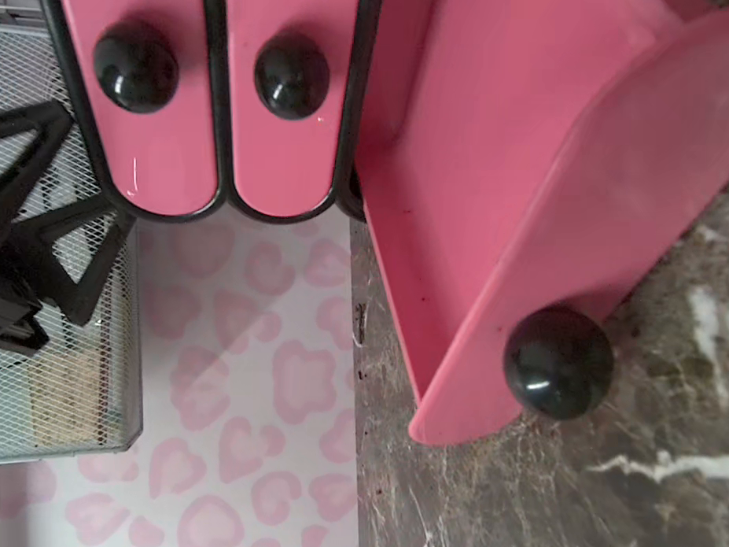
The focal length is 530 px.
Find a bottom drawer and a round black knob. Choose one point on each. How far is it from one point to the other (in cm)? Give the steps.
Bottom drawer: at (539, 87), depth ≈ 18.3 cm
Round black knob: at (559, 363), depth ≈ 14.6 cm
Difference across the image ≈ 8.6 cm
Depth difference = 18.3 - 14.6 = 3.7 cm
Total distance = √(difference across the image² + depth difference²) = √(8.6² + 3.7²) = 9.4 cm
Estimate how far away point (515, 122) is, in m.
0.199
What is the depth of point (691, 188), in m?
0.124
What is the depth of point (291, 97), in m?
0.211
